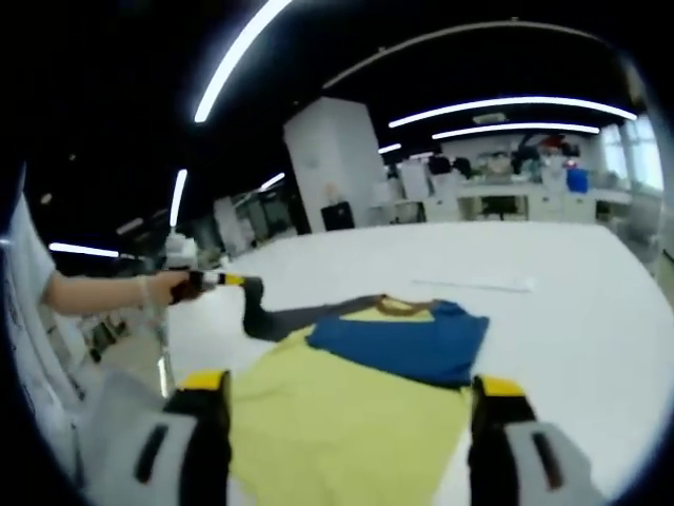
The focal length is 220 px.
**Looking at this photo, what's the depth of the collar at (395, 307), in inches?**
17.0 in

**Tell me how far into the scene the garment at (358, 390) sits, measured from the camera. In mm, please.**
269 mm

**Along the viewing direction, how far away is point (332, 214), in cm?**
280.7 cm

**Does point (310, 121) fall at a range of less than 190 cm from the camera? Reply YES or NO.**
NO

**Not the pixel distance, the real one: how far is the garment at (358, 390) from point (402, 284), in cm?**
32.3 cm

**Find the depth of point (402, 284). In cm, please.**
53.8 cm

